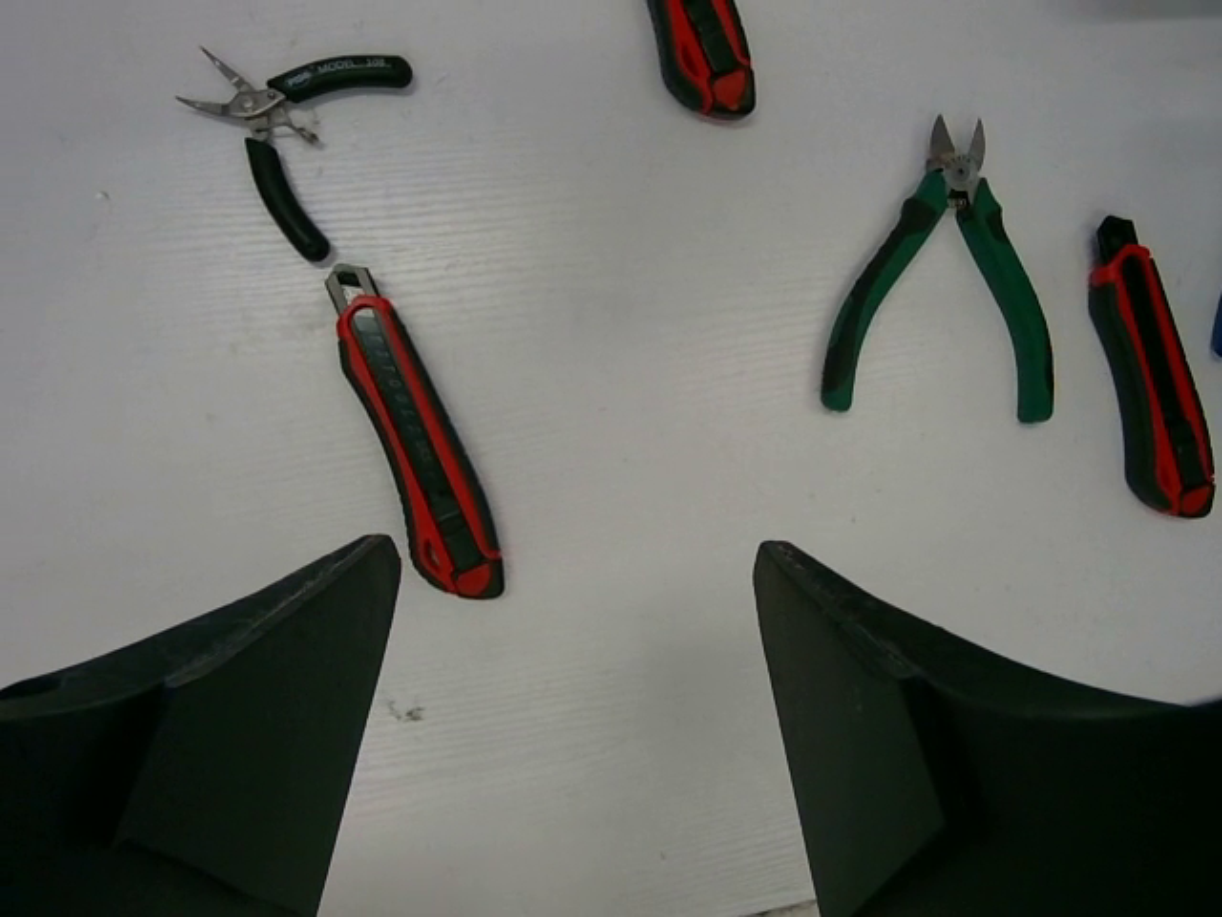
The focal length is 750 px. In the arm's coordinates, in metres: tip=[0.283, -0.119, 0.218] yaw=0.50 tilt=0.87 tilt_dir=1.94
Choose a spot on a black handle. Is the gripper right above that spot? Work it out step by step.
Black handle: at (354, 71)
Going straight down, the gripper lands at: (528, 497)
Error right in the picture ≈ -0.076 m
Error up in the picture ≈ 0.185 m
Picture right, in the arm's axes = (cos(yaw), sin(yaw)) = (cos(0.50), sin(0.50)) = (0.878, 0.479)
Picture up, in the arm's axes = (-sin(yaw), cos(yaw)) = (-0.479, 0.878)
Move = error right · picture right + error up · picture up = -0.076 · (0.878, 0.479) + 0.185 · (-0.479, 0.878) = (-0.155, 0.126) m
Target = tip + move = (0.283, -0.119) + (-0.155, 0.126) = (0.128, 0.007) m
Distance to move = √((-0.155)² + 0.126²) = 0.200 m
Lined up (within 0.02 m)? 0.200 ≥ 0.02, so no
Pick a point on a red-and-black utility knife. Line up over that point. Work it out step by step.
Red-and-black utility knife: at (1169, 457)
Going straight down, the gripper lands at: (528, 497)
Error right in the picture ≈ 0.318 m
Error up in the picture ≈ 0.019 m
Picture right, in the arm's axes = (cos(yaw), sin(yaw)) = (cos(0.50), sin(0.50)) = (0.878, 0.479)
Picture up, in the arm's axes = (-sin(yaw), cos(yaw)) = (-0.479, 0.878)
Move = error right · picture right + error up · picture up = 0.318 · (0.878, 0.479) + 0.019 · (-0.479, 0.878) = (0.270, 0.169) m
Target = tip + move = (0.283, -0.119) + (0.270, 0.169) = (0.553, 0.050) m
Distance to move = √(0.270² + 0.169²) = 0.319 m
Lined up already (within 0.02 m)? 0.319 ≥ 0.02, so no
